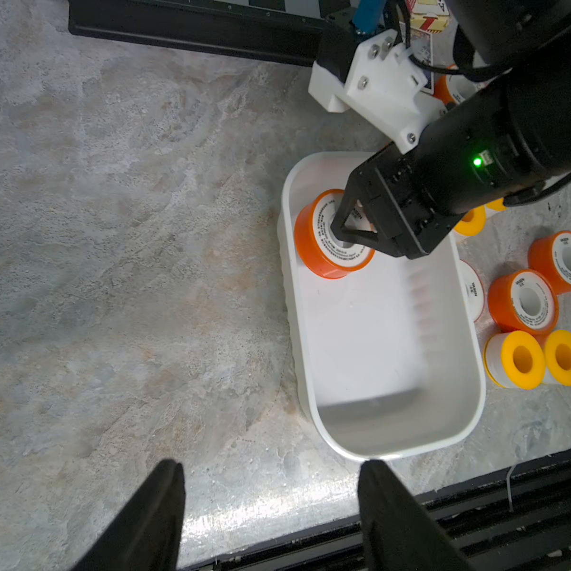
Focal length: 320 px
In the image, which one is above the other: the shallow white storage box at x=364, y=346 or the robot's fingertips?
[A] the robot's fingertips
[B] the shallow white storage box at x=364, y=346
[B] the shallow white storage box at x=364, y=346

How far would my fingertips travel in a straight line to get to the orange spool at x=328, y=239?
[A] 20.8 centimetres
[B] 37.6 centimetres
[A] 20.8 centimetres

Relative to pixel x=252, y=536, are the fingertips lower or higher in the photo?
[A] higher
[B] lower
[A] higher

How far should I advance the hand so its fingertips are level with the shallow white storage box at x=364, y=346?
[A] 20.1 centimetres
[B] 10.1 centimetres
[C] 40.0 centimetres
[A] 20.1 centimetres

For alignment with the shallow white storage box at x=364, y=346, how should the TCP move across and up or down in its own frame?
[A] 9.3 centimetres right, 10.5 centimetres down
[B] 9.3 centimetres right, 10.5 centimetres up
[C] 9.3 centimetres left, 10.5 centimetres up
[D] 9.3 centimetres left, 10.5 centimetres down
[A] 9.3 centimetres right, 10.5 centimetres down

